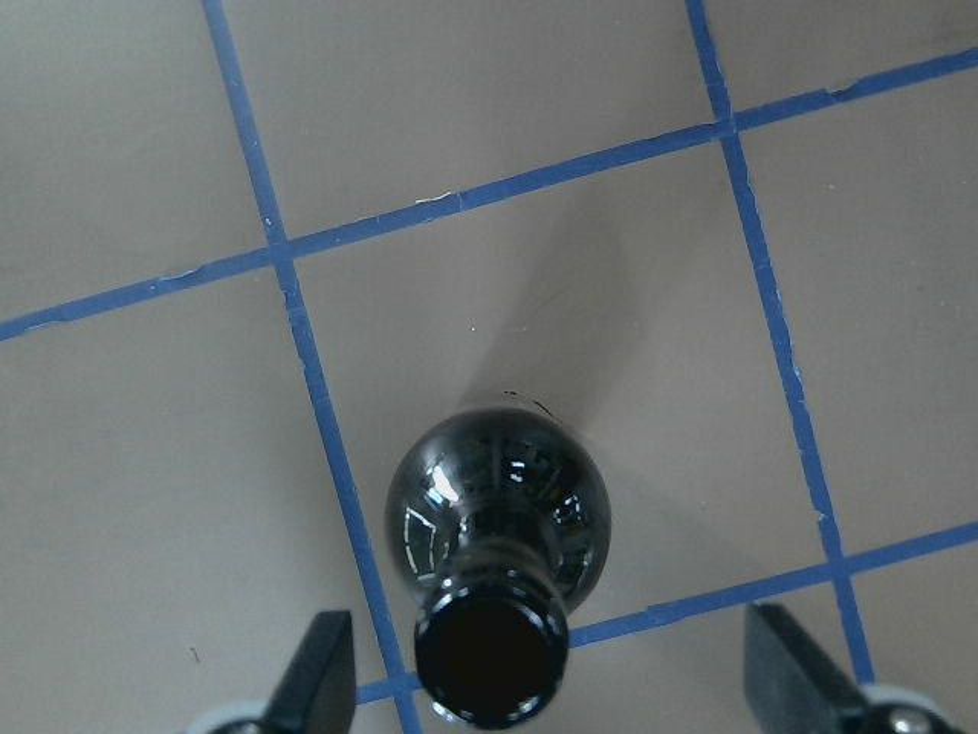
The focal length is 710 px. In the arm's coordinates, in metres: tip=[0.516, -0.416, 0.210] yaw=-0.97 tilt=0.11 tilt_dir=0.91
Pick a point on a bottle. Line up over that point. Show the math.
Bottle: at (497, 500)
Going straight down, the gripper lands at: (546, 628)
Offset right in the picture ≈ -0.012 m
Offset up in the picture ≈ 0.024 m
Picture right, in the arm's axes = (cos(yaw), sin(yaw)) = (cos(-0.97), sin(-0.97)) = (0.565, -0.825)
Picture up, in the arm's axes = (-sin(yaw), cos(yaw)) = (0.825, 0.565)
Move = offset right * picture right + offset up * picture up = -0.012 * (0.565, -0.825) + 0.024 * (0.825, 0.565) = (0.013, 0.023) m
New position = tip + move = (0.516, -0.416) + (0.013, 0.023) = (0.529, -0.393) m
Length of the move = sqrt(0.013^2 + 0.023^2) = 0.026 m
Already lined up (within 0.02 m)? 0.026 >= 0.02, so no
